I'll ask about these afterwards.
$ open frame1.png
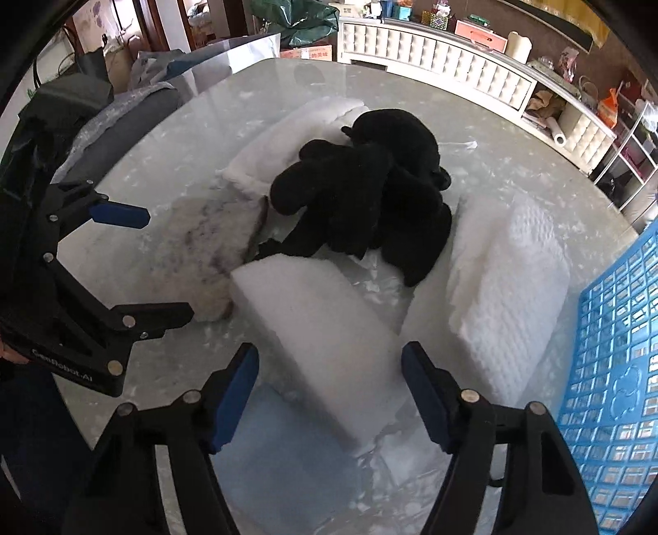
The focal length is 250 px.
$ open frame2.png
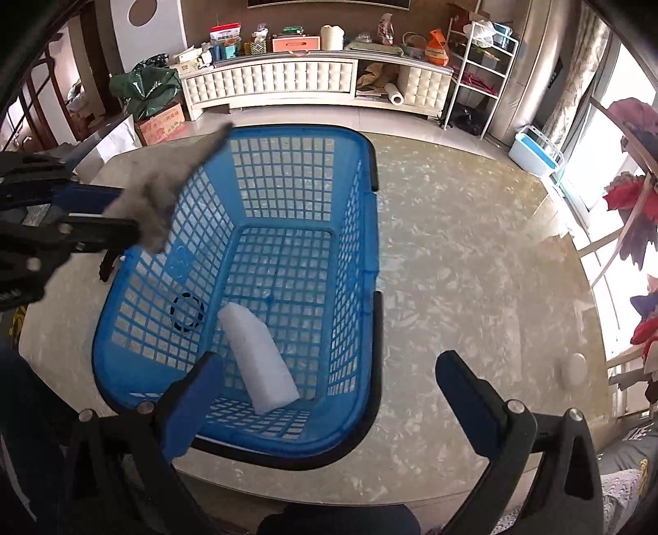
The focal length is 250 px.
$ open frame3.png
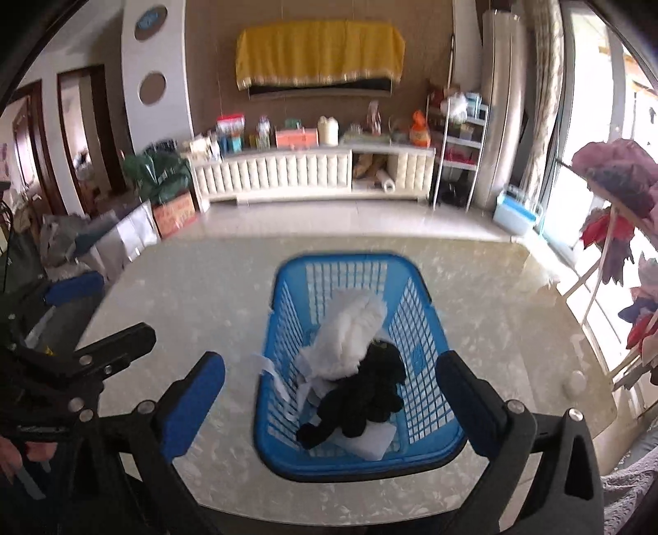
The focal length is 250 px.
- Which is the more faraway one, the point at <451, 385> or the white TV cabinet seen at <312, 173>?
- The white TV cabinet seen at <312, 173> is the farther one.
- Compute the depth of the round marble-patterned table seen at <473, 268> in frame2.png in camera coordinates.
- Looks like 31.2 centimetres.
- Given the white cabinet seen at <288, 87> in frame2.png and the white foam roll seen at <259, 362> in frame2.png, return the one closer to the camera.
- The white foam roll is nearer.
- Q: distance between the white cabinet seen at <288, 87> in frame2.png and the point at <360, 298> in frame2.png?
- They're about 164.8 centimetres apart.
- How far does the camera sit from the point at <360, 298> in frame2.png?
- 14.3 centimetres or so.
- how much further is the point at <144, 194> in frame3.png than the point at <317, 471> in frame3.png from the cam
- 123.4 centimetres more distance.
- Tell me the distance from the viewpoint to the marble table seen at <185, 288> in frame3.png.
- It's roughly 46.2 centimetres from the lens.
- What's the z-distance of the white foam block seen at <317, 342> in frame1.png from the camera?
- 12.1 centimetres from the camera.
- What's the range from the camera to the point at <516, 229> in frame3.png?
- Roughly 146.2 centimetres.
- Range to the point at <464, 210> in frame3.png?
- 173.4 centimetres, roughly.
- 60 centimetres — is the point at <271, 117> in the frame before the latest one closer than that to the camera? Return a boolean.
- False
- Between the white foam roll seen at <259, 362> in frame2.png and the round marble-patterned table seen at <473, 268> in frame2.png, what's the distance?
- Approximately 29.6 centimetres.
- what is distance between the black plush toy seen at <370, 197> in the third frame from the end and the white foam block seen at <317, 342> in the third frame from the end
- Somewhere around 8.6 centimetres.
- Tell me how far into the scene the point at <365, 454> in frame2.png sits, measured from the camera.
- 20.3 centimetres from the camera.
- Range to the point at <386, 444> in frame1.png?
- Approximately 12.6 centimetres.
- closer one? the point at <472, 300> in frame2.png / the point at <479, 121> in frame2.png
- The closer one is the point at <472, 300> in frame2.png.
